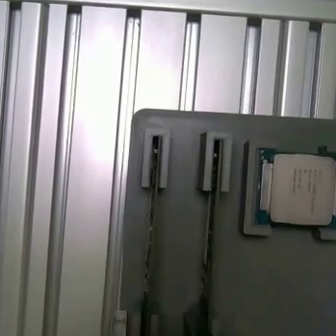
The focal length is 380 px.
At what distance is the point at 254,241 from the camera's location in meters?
0.25

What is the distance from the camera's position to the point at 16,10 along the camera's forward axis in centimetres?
25.3

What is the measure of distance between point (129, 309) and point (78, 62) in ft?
0.55

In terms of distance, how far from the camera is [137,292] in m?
0.24

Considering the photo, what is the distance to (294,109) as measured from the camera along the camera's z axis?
260 mm

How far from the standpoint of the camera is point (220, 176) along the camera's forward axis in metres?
0.23

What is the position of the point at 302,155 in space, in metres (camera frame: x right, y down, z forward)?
(0.081, -0.007, 0.238)

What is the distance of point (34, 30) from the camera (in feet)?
0.82

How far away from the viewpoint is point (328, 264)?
9.87 inches

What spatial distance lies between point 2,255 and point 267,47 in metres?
0.23

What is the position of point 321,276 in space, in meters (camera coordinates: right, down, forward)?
(0.097, 0.070, 0.250)

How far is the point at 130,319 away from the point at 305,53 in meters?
0.21

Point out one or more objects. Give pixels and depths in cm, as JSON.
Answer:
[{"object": "processor chip", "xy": [299, 188], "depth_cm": 23.7}, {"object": "ram", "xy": [152, 252], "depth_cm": 24.1}]

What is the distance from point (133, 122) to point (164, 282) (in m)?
0.10

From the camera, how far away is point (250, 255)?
0.25 metres
